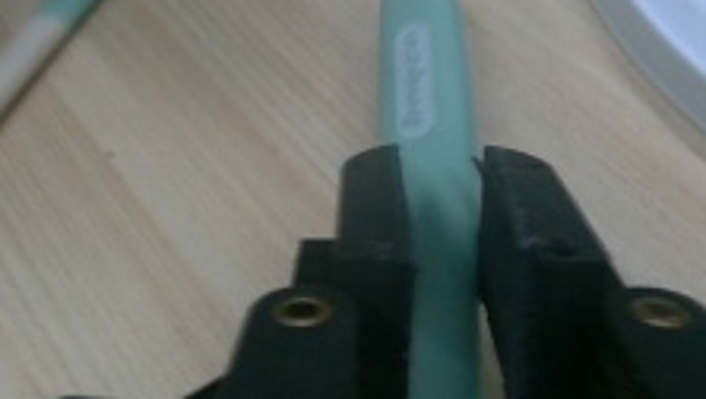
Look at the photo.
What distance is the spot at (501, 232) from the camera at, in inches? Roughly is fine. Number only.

3

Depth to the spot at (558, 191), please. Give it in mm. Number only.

83

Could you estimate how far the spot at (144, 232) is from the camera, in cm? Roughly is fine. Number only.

14

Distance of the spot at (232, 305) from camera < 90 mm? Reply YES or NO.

NO.

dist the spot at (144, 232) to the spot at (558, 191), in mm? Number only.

84

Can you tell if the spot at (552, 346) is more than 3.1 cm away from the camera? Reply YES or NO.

YES.

